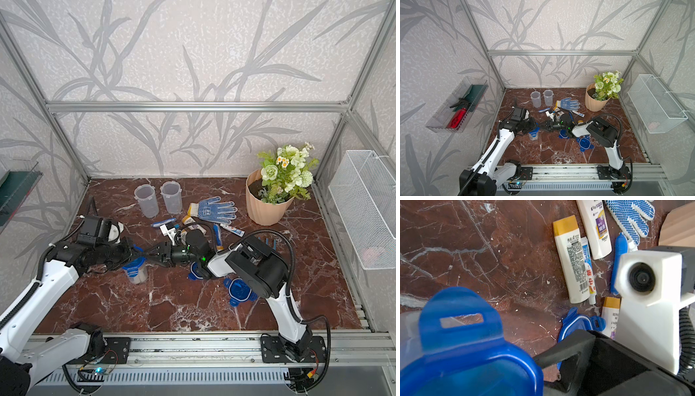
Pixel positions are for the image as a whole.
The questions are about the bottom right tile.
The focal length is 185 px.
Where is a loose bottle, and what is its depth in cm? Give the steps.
Pixel: (592, 212)
Edges: (582, 218), (604, 212)
Apparent span = √((604 - 582)² + (218 - 212)²) = 23 px
Physical span ≈ 3.7 cm
Depth = focal length × physical span / apparent span = 185 × 3.7 / 23 = 29.8 cm
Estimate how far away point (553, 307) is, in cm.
29.1
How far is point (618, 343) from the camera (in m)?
0.17
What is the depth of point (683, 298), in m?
0.13
